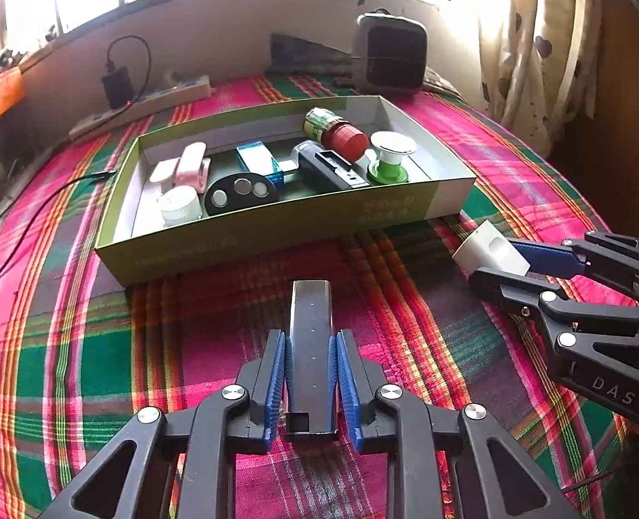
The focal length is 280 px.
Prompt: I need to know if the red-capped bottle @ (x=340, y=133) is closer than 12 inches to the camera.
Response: yes

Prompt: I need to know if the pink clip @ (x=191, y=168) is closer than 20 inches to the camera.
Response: yes

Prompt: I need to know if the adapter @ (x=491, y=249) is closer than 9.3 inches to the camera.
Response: yes

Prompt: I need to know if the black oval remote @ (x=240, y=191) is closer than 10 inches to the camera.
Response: yes

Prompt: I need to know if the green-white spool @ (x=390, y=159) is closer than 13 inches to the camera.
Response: yes

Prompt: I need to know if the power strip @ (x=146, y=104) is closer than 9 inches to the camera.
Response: no

